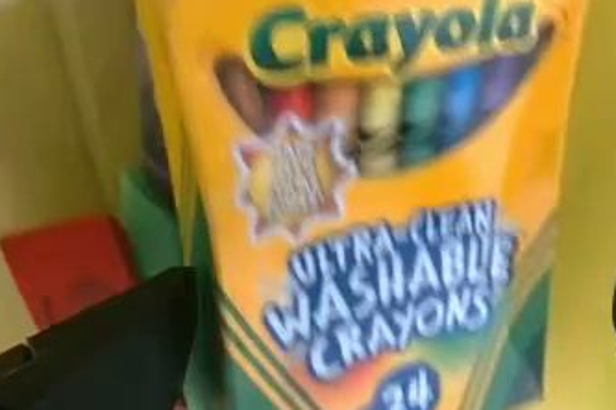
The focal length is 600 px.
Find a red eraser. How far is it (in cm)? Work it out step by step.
Location: (71, 266)
Opposite edges: (17, 285), (127, 238)
Apparent size = sqrt((127 - 17)^2 + (285 - 238)^2) = 120 px
Physical size ≈ 2.1 cm
Distance from the camera = focal length * physical size / apparent size = 600 * 2.1 / 120 = 10.5 cm
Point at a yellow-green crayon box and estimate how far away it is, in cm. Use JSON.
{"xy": [367, 74], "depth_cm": 8.9}
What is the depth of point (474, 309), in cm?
11.5
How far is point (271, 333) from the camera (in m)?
0.098
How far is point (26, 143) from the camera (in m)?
0.109
